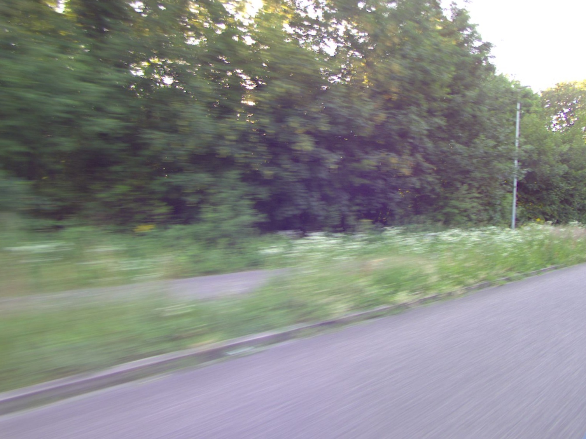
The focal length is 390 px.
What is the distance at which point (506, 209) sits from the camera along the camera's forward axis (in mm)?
22411

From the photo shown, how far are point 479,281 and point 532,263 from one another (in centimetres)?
413

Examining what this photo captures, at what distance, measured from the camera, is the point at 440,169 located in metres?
17.6

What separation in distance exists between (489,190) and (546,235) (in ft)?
26.5

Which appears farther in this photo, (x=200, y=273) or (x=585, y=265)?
(x=585, y=265)

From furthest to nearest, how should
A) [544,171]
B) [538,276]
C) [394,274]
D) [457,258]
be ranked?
[544,171], [538,276], [457,258], [394,274]

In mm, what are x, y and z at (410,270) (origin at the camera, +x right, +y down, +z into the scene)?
(2216, 936, 7213)

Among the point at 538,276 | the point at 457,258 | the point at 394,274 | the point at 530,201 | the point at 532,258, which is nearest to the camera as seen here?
the point at 394,274

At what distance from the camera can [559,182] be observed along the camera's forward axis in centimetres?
2801

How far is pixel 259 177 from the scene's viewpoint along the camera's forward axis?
13.0m

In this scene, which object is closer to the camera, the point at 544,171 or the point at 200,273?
the point at 200,273

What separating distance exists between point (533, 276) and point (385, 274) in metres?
4.93

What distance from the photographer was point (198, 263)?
9.55 metres

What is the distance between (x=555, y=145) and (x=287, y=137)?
892 inches

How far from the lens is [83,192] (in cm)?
1165

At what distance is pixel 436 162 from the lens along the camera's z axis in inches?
681

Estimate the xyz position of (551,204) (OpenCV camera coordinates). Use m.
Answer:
(18.96, -1.07, 27.53)

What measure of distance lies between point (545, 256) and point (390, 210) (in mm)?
6624

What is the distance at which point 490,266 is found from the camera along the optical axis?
879 cm

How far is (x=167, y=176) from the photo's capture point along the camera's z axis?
11380 mm

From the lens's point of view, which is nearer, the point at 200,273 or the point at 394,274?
the point at 394,274

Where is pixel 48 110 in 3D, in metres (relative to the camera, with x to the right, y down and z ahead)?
(-5.72, -2.46, 9.27)

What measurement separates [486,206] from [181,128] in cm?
1837
